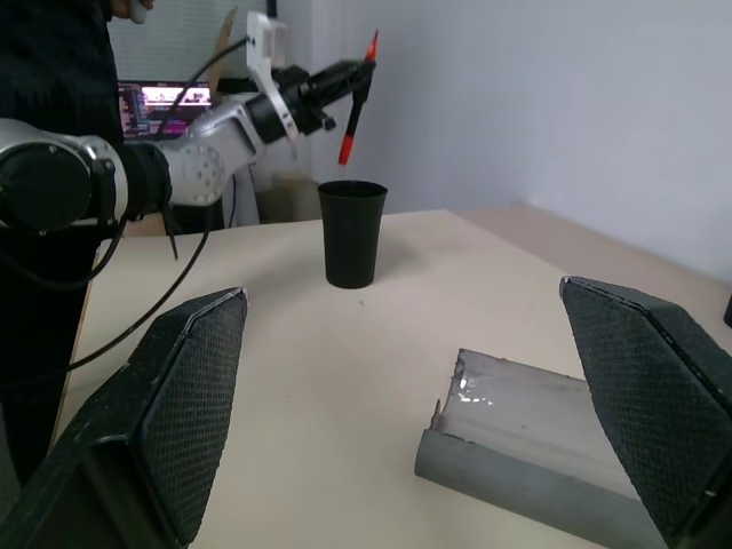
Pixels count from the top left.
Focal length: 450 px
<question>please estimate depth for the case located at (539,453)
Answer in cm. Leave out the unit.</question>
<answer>32.4</answer>
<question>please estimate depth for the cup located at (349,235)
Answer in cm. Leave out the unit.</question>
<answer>51.2</answer>
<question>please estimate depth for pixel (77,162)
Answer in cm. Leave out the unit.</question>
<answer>29.9</answer>
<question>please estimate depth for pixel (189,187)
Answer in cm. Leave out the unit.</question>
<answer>40.4</answer>
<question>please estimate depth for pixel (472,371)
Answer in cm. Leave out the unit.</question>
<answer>37.9</answer>
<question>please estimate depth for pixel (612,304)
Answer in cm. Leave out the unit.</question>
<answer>8.2</answer>
